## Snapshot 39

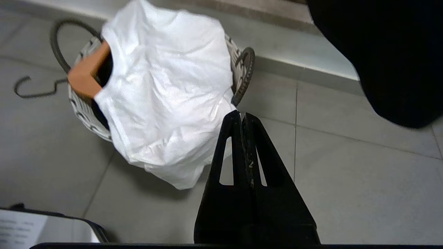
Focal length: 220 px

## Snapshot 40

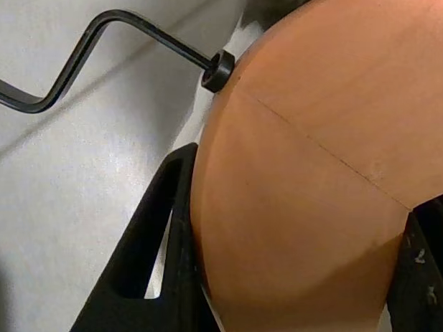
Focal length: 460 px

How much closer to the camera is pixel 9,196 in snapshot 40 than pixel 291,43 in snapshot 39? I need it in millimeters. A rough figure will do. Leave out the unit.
398
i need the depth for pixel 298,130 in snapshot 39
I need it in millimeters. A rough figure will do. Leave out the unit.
817
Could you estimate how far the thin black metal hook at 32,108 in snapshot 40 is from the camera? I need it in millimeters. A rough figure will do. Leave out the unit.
416
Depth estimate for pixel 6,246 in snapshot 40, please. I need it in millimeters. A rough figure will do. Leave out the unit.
445
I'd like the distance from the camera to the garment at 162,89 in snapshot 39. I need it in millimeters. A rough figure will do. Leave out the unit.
455
